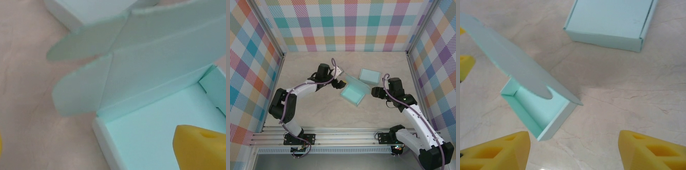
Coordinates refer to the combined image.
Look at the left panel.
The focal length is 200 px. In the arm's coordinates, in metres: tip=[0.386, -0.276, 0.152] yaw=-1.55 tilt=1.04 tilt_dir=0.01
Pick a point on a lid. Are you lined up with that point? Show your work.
Lid: pixel (170, 47)
Where the gripper would land if lowered straight down: (84, 168)
Offset right in the image ≈ 0.054 m
Offset up in the image ≈ 0.058 m
Image right, in the arm's axes = (cos(yaw), sin(yaw)) = (cos(-1.55), sin(-1.55)) = (0.021, -1.000)
Image up, in the arm's axes = (-sin(yaw), cos(yaw)) = (1.000, 0.021)
Move = offset right × image right + offset up × image up = 0.054 × (0.021, -1.000) + 0.058 × (1.000, 0.021) = (0.059, -0.053) m
Goal = tip + move = (0.386, -0.276) + (0.059, -0.053) = (0.445, -0.329) m
Length of the move = √(0.059² + (-0.053)²) = 0.079 m
Lined up (within 0.02 m)? 0.079 ≥ 0.02, so no
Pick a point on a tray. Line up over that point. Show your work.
Tray: pixel (165, 129)
Where the gripper would land if lowered straight down: (84, 168)
Offset right in the image ≈ 0.091 m
Offset up in the image ≈ 0.038 m
Image right, in the arm's axes = (cos(yaw), sin(yaw)) = (cos(-1.55), sin(-1.55)) = (0.021, -1.000)
Image up, in the arm's axes = (-sin(yaw), cos(yaw)) = (1.000, 0.021)
Move = offset right × image right + offset up × image up = 0.091 × (0.021, -1.000) + 0.038 × (1.000, 0.021) = (0.040, -0.090) m
Goal = tip + move = (0.386, -0.276) + (0.040, -0.090) = (0.426, -0.366) m
Length of the move = √(0.040² + (-0.090)²) = 0.098 m
Lined up to begin with (within 0.02 m)? 0.098 ≥ 0.02, so no
